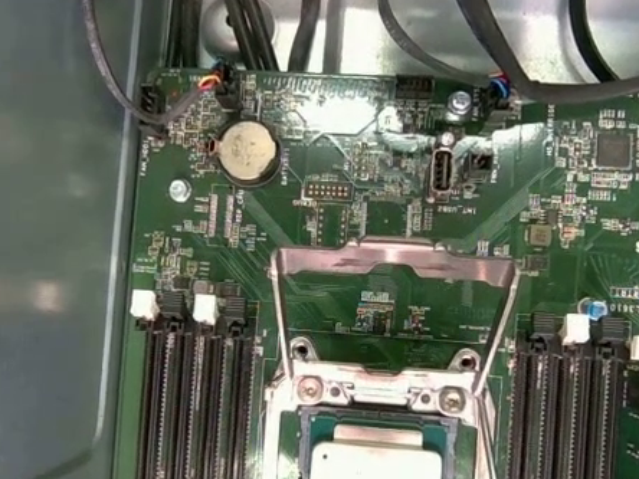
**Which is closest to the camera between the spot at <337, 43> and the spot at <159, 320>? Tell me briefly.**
Closer: the spot at <159, 320>

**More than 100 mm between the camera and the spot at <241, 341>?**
yes

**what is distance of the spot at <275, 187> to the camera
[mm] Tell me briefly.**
The depth is 199 mm.

